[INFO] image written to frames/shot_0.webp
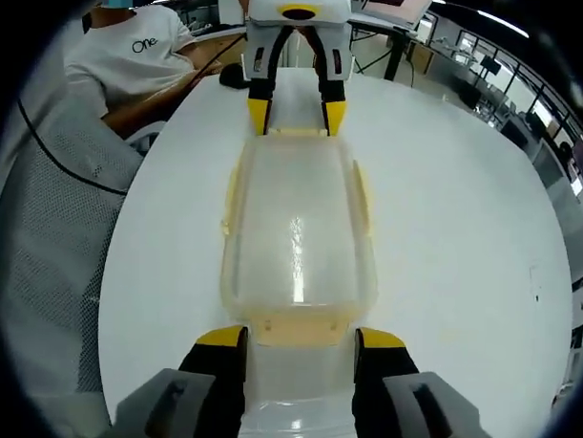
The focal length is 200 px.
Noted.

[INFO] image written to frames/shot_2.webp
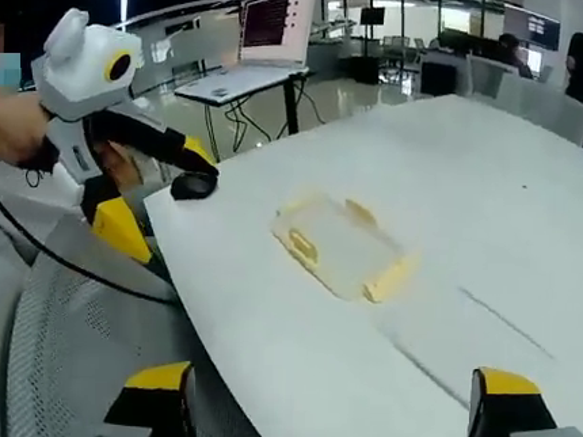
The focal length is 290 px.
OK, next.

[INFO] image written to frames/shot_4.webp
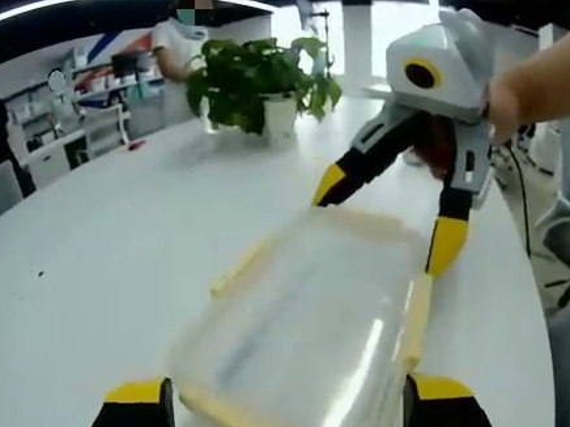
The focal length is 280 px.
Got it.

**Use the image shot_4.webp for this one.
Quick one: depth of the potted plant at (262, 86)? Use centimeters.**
56.9

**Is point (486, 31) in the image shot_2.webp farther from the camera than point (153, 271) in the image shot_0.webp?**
yes

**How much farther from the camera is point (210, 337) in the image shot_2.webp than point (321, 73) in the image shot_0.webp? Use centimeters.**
12.4

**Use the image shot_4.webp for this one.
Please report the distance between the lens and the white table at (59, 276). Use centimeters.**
27.1

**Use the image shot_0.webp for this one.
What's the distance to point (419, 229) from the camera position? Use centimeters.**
16.3

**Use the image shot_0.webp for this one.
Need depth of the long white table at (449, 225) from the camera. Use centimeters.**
16.6

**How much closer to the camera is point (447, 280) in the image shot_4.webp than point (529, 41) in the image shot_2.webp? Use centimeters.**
142.6

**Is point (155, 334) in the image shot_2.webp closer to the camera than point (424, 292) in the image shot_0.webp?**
no

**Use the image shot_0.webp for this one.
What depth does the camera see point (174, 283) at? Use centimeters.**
13.6

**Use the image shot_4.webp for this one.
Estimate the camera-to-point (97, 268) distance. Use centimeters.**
28.3

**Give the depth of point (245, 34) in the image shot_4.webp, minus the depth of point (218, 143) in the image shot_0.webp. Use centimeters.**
517.9

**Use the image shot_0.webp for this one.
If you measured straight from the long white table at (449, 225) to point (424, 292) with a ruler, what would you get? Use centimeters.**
8.5

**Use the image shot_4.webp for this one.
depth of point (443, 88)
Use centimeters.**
15.4

